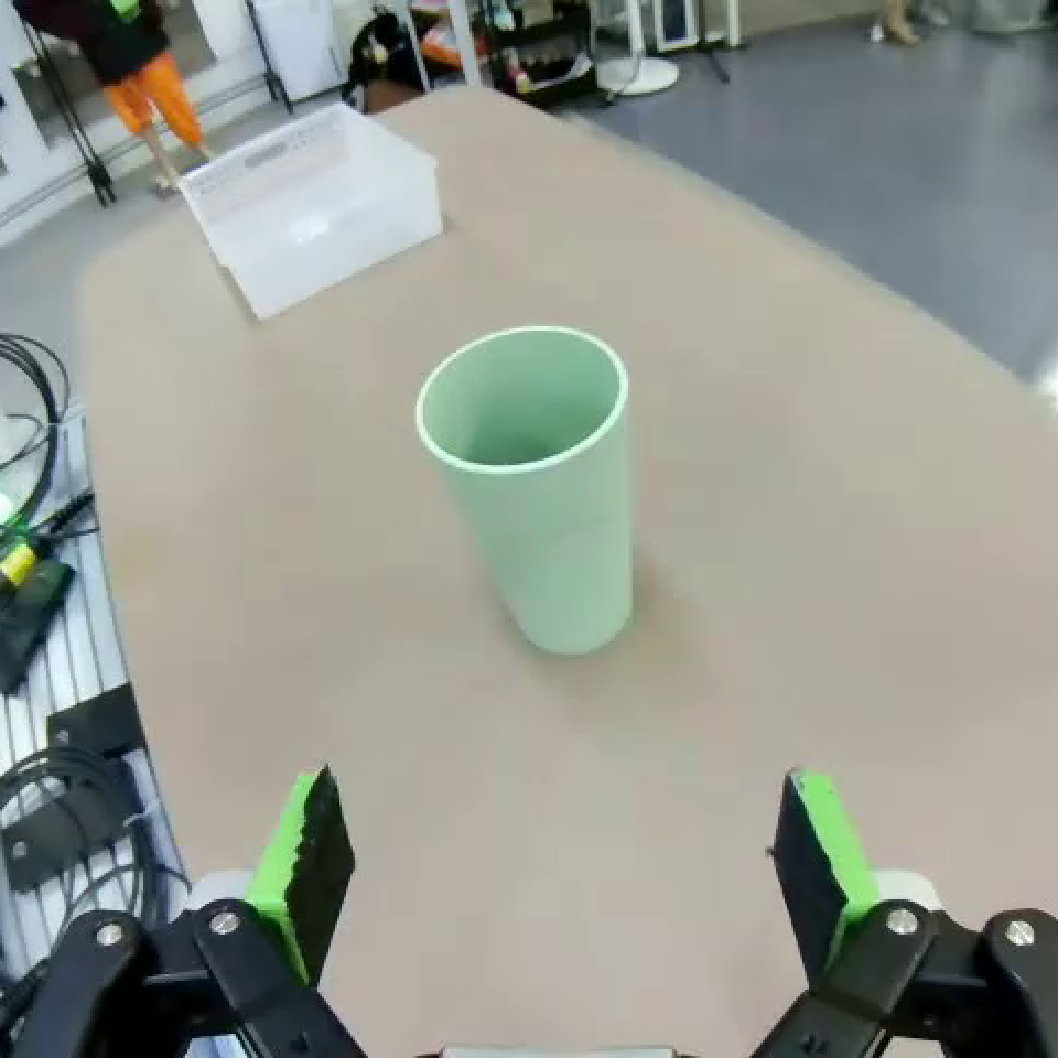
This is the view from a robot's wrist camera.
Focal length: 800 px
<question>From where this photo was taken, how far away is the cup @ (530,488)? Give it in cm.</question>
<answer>30</answer>
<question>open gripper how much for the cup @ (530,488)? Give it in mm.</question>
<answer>77</answer>
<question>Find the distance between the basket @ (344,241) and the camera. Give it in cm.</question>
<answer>65</answer>
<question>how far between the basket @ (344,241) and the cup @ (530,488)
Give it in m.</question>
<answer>0.46</answer>
